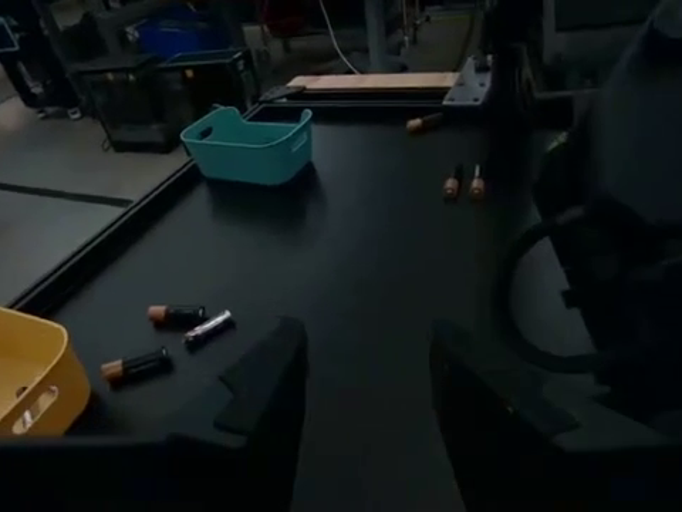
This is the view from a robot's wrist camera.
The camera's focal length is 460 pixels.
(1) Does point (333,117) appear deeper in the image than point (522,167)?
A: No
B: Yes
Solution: B
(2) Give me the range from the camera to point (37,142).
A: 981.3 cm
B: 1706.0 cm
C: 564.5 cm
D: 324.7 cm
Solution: D
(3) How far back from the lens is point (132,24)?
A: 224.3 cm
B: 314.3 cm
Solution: B
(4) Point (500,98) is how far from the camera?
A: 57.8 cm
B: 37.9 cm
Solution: A
